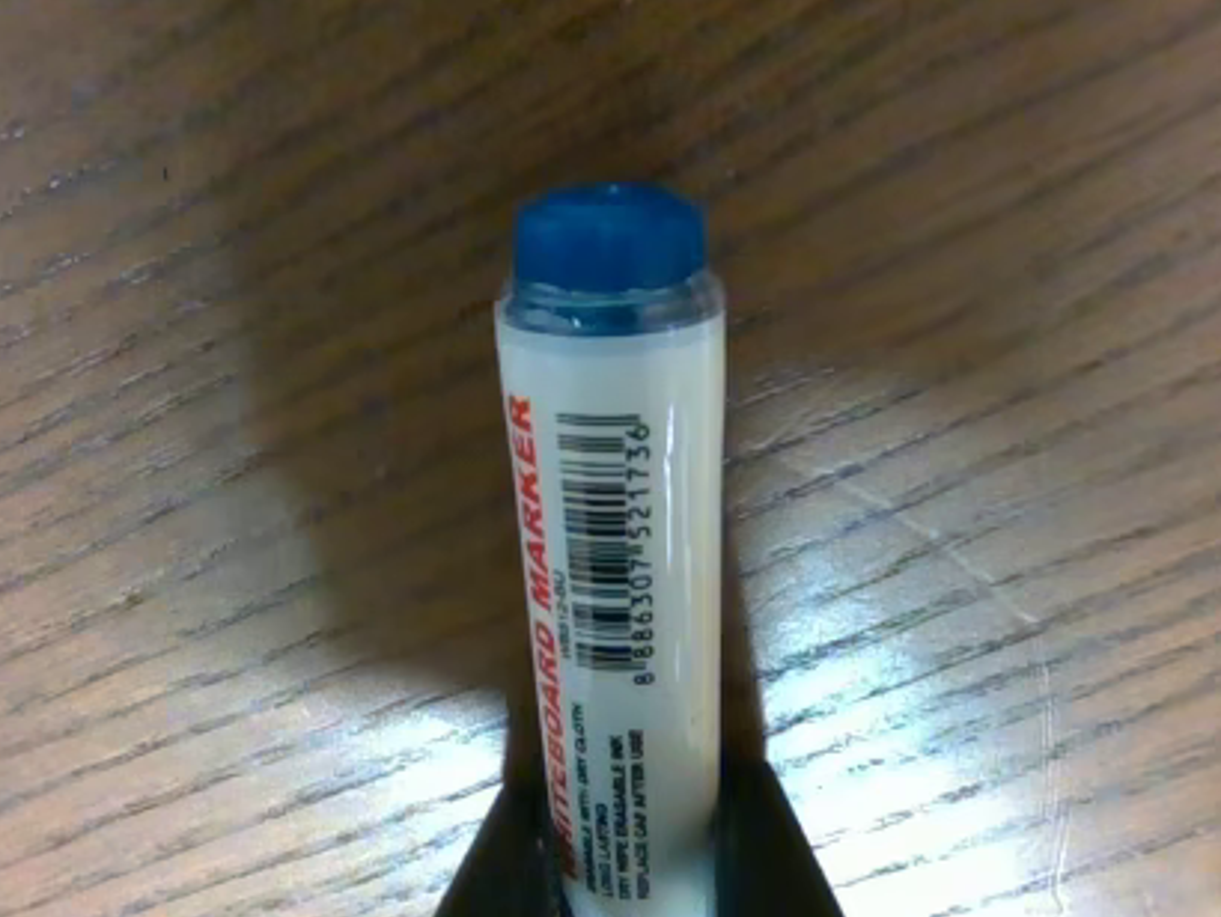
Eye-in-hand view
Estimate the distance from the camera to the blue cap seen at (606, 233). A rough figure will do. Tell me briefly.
Depth: 66 mm.
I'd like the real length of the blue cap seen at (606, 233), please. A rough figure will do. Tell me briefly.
Estimated 13 mm.
